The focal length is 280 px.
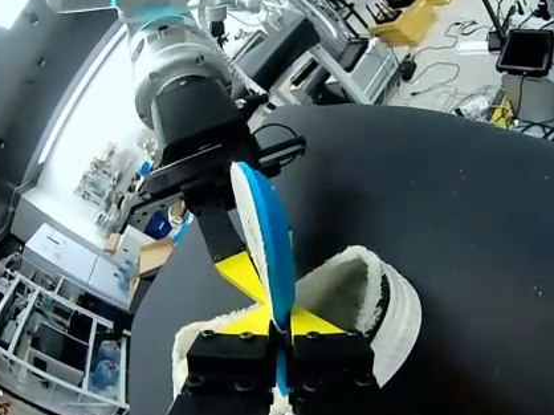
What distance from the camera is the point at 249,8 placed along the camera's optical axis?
3.536 feet

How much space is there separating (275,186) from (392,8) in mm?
2169

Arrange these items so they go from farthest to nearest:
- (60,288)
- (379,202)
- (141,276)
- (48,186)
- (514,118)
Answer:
(48,186), (60,288), (141,276), (514,118), (379,202)

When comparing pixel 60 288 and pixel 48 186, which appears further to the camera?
pixel 48 186

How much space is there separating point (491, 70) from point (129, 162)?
16.140 feet

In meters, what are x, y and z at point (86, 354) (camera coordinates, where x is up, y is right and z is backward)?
(-1.580, -2.048, -2.187)

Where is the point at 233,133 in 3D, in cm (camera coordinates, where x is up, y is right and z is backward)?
(5.2, -3.0, -19.1)

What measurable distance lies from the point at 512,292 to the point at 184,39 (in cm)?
31.7

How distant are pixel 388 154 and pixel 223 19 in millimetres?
1273

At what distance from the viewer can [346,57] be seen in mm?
1537

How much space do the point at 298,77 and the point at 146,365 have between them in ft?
7.020

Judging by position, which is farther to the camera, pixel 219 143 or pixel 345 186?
pixel 345 186

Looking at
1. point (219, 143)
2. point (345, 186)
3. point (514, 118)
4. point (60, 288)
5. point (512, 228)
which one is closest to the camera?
point (512, 228)

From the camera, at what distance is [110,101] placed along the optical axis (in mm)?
3851

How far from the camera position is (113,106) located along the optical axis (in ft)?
12.808

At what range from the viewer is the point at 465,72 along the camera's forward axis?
1.168 meters

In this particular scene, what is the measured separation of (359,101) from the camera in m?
1.451

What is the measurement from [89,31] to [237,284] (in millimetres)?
4950

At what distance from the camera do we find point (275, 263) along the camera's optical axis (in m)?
0.104

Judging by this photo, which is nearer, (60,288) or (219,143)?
(219,143)

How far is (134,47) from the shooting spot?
23.5cm

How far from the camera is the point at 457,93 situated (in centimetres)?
116.4

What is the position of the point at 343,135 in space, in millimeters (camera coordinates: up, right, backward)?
(88, 82, -328)
